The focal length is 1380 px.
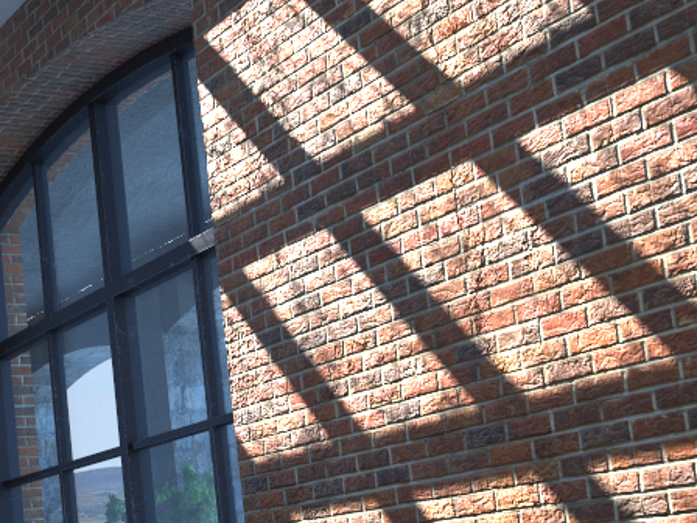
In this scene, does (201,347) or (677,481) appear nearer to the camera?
(677,481)

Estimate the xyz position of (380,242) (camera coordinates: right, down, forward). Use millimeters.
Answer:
(103, -62, 4568)

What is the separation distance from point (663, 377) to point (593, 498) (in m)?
0.41

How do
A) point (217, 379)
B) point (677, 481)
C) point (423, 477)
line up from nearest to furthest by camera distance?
point (677, 481) < point (423, 477) < point (217, 379)

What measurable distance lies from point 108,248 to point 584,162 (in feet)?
12.5

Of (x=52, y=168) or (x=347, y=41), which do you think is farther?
(x=52, y=168)

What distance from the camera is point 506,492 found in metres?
4.03

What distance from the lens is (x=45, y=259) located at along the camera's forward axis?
790cm

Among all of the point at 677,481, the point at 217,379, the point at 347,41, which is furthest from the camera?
the point at 217,379

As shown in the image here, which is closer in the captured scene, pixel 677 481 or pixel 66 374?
pixel 677 481

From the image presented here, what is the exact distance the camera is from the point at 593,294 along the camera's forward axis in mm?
3794

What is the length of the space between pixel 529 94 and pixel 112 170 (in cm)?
369

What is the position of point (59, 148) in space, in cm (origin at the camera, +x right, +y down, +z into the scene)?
(-164, -64, 783)

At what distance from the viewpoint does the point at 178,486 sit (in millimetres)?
6617

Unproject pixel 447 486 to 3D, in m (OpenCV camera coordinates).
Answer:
(0.31, 0.70, 4.25)

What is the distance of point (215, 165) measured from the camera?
5454mm

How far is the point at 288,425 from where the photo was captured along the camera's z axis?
16.3ft

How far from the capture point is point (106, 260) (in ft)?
23.5

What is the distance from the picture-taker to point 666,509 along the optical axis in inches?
140

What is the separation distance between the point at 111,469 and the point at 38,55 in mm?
2174

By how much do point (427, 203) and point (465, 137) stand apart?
0.85 feet

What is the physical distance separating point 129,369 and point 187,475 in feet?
2.55

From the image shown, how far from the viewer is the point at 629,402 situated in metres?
3.67
